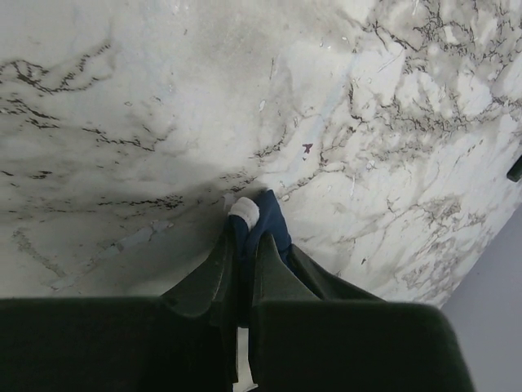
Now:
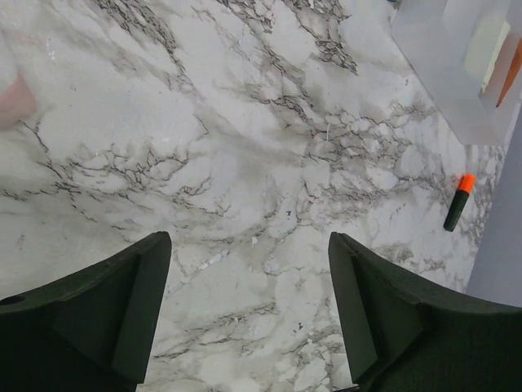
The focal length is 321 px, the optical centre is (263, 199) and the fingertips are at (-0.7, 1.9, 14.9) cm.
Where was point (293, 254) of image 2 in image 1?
[299, 219]
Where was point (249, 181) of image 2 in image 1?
[230, 70]
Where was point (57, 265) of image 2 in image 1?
out of view
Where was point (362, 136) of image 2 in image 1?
[479, 7]
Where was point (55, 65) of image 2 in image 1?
out of view
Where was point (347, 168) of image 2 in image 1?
[430, 69]
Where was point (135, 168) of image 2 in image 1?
out of view
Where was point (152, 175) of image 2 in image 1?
out of view
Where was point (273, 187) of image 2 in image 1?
[285, 92]
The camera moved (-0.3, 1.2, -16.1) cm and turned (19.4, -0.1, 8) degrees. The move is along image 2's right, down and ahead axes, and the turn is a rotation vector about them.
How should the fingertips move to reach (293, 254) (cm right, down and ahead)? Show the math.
Same point in image 1: (299, 219)
Lens distortion: small
Corrected for the turn = (299, 219) rotated by (-19.4, 0.1, -8) degrees = (313, 329)
Shift in y = 329 - 254 = 75 px
Pixels from centre = 329 - 199 = 130 px
Depth = (focal length * move down - pixels from centre * move ahead) / shift = (321 * 1.2 - 130 * (-16.1)) / 75 = (385.2 - (-2093)) / 75 = 2478.2 / 75 = 33.0 cm
Right of the camera = (x - centre x) * depth / focal length = (293 - 263) * 33.0 / 321 = 3.1 cm
Down from the camera = (y - centre y) * depth / focal length = (254 - 199) * 33.0 / 321 = 5.7 cm
From the fingertips = (right, down, depth) - fingertips = (3.1, 5.7, 33.0) - (-0.7, 1.9, 14.9) = (3.8, 3.8, 18.1) cm
Is that point where the fingertips would close? no
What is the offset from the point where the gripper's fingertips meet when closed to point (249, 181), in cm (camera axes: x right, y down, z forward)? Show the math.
Same point in image 1: (230, 70)
Lens distortion: small
Corrected for the turn = (230, 70) rotated by (-19.4, 0.1, -8) degrees = (224, 190)
Shift in x = 224 - 249 = -25 px
Pixels from centre = 224 - 263 = -39 px
Depth = (focal length * move right - pixels from centre * move ahead) / shift = (321 * (-0.3) - (-39) * (-16.1)) / (-25) = (-96.3 - 627.9) / (-25) = -724.2 / (-25) = 29.0 cm
Right of the camera = (x - centre x) * depth / focal length = (249 - 263) * 29.0 / 321 = -1.3 cm
Down from the camera = (y - centre y) * depth / focal length = (181 - 199) * 29.0 / 321 = -1.6 cm
From the fingertips = (right, down, depth) - fingertips = (-1.3, -1.6, 29.0) - (-0.7, 1.9, 14.9) = (-0.6, -3.5, 14.1) cm
Is that point where the fingertips would close? no
